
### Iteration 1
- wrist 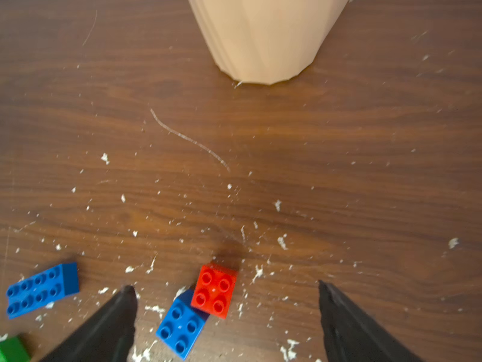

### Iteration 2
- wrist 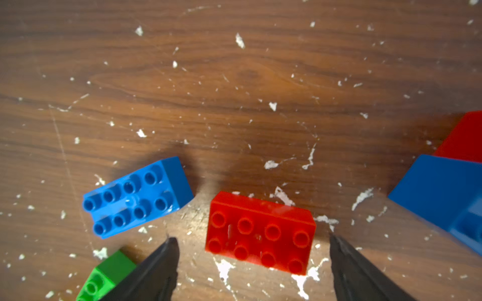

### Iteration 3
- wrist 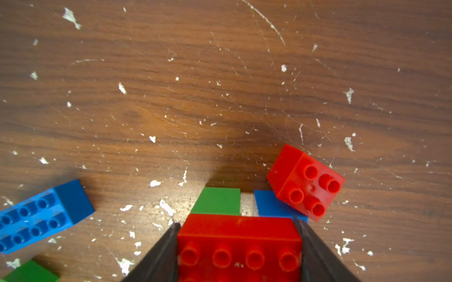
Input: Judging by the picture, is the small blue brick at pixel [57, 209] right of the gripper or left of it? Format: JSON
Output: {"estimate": "left"}
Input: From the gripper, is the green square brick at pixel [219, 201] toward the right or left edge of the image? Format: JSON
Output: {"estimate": "left"}
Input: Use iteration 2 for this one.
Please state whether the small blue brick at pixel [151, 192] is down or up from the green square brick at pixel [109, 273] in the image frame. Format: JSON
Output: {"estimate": "up"}
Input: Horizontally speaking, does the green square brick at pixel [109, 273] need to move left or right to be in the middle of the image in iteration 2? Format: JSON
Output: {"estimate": "right"}
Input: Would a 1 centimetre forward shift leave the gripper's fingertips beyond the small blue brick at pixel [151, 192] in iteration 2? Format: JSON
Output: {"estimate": false}
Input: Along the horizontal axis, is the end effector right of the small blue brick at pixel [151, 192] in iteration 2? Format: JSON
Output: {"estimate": true}
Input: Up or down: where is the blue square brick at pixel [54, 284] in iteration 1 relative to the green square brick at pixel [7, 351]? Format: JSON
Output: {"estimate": "up"}
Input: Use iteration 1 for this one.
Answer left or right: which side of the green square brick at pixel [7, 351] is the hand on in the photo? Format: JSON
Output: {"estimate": "right"}
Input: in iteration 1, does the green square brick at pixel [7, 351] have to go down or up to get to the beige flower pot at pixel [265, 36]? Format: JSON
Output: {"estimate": "up"}
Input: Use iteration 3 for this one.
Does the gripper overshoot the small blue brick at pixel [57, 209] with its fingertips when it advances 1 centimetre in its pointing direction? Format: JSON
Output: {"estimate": false}
